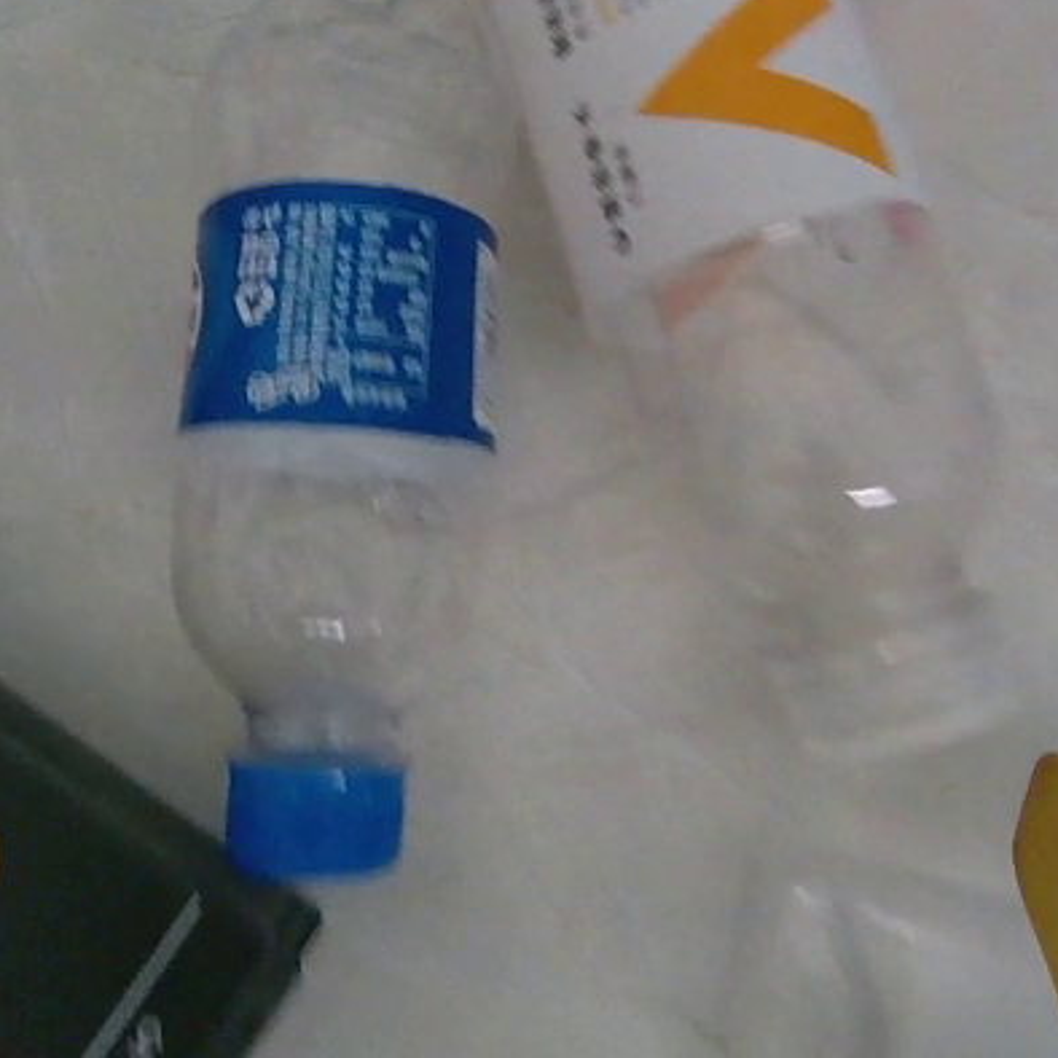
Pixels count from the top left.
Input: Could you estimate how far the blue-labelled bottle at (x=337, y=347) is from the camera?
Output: ~6.7 inches
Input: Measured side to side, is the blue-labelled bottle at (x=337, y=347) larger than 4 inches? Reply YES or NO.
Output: NO
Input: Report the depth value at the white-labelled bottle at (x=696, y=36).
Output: ~7.0 inches
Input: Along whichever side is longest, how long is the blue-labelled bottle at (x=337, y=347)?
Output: ~6.2 inches
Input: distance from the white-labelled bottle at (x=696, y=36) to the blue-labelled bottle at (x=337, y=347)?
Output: ~3.1 inches
